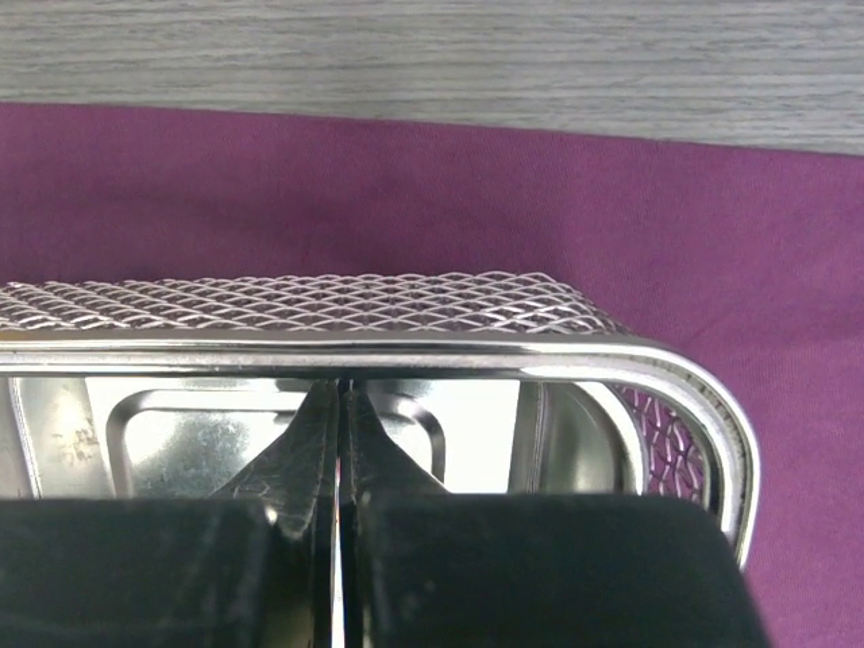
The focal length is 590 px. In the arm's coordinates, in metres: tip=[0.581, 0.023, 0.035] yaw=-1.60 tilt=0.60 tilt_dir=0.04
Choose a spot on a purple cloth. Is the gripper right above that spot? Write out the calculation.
Purple cloth: pixel (749, 253)
Going straight down, the gripper lands at: (341, 385)
Offset right in the image ≈ 0.102 m
Offset up in the image ≈ 0.038 m
Image right, in the arm's axes = (cos(yaw), sin(yaw)) = (cos(-1.60), sin(-1.60)) = (-0.029, -1.000)
Image up, in the arm's axes = (-sin(yaw), cos(yaw)) = (1.000, -0.029)
Move = offset right × image right + offset up × image up = 0.102 × (-0.029, -1.000) + 0.038 × (1.000, -0.029) = (0.035, -0.103) m
Goal = tip + move = (0.581, 0.023) + (0.035, -0.103) = (0.616, -0.080) m
Distance to move = √(0.035² + (-0.103)²) = 0.109 m
Lined up (within 0.02 m)? 0.109 ≥ 0.02, so no
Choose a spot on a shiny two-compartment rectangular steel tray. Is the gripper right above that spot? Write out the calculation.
Shiny two-compartment rectangular steel tray: pixel (18, 390)
Going straight down, the gripper lands at: (341, 385)
Offset right in the image ≈ -0.089 m
Offset up in the image ≈ -0.002 m
Image right, in the arm's axes = (cos(yaw), sin(yaw)) = (cos(-1.60), sin(-1.60)) = (-0.029, -1.000)
Image up, in the arm's axes = (-sin(yaw), cos(yaw)) = (1.000, -0.029)
Move = offset right × image right + offset up × image up = -0.089 × (-0.029, -1.000) + (-0.002) × (1.000, -0.029) = (0.001, 0.089) m
Goal = tip + move = (0.581, 0.023) + (0.001, 0.089) = (0.582, 0.112) m
Distance to move = √(0.001² + 0.089²) = 0.089 m
Lined up (within 0.02 m)? 0.089 ≥ 0.02, so no
